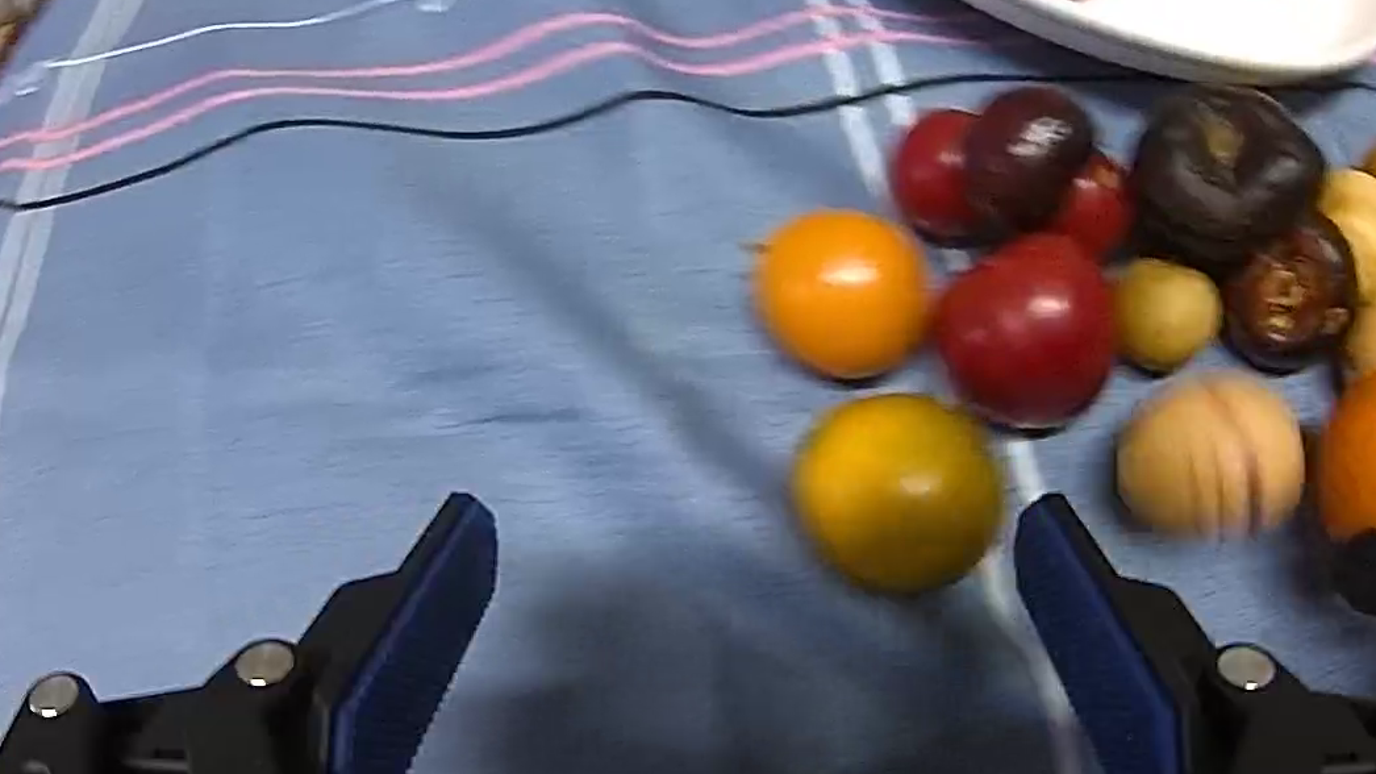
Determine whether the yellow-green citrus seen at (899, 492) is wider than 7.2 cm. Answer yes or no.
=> no
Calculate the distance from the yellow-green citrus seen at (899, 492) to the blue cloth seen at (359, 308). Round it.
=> Close to 14 cm.
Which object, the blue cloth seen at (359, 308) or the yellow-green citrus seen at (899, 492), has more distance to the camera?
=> The blue cloth sits farther back.
